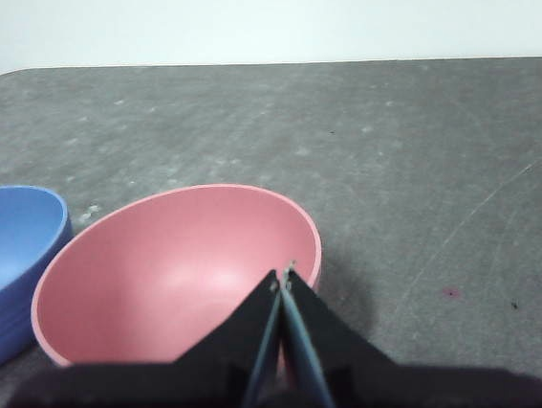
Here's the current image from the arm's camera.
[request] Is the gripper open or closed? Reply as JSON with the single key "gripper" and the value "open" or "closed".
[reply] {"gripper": "closed"}
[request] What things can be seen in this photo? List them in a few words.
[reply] Pink bowl, blue bowl, black gripper, grey surface
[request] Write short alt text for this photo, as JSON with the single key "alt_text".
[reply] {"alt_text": "A pink bowl beside a partly visible blue bowl on a scuffed grey surface, with a black gripper in the foreground."}
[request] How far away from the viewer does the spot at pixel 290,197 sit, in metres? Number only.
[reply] 0.404
